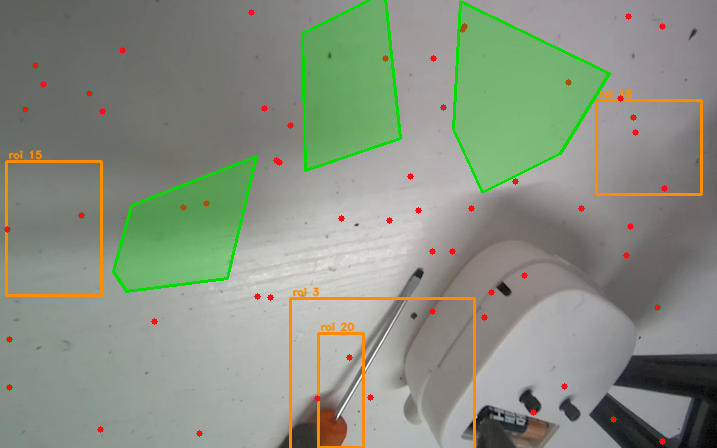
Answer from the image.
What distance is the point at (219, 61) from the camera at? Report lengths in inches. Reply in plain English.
The point at (219, 61) appears at a camera distance of 4.1 inches.

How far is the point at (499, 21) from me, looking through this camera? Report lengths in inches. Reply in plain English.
The camera is separated from the point at (499, 21) by 4.7 inches.

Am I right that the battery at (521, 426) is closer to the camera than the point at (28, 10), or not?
No.

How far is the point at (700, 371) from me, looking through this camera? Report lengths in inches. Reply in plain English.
Seen from the camera, the point at (700, 371) lies at a depth of 6.1 inches.

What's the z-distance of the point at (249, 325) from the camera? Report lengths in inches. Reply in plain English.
The point at (249, 325) sits 5.5 inches from the camera.

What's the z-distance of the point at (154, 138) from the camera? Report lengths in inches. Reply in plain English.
The picture puts the point at (154, 138) at a depth of 4.3 inches.

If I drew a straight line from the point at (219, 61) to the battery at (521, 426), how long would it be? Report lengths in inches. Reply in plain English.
The Euclidean distance from the point at (219, 61) to the battery at (521, 426) measures 6.8 inches.

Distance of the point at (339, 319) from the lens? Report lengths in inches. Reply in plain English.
The point at (339, 319) has a depth from the camera of 5.9 inches.

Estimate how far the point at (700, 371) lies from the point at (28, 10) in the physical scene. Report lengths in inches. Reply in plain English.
Going straight from the point at (28, 10) to the point at (700, 371) covers 10.6 inches.

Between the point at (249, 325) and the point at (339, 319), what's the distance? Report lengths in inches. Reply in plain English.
The 3D distance between the point at (249, 325) and the point at (339, 319) comes to 1.3 inches.

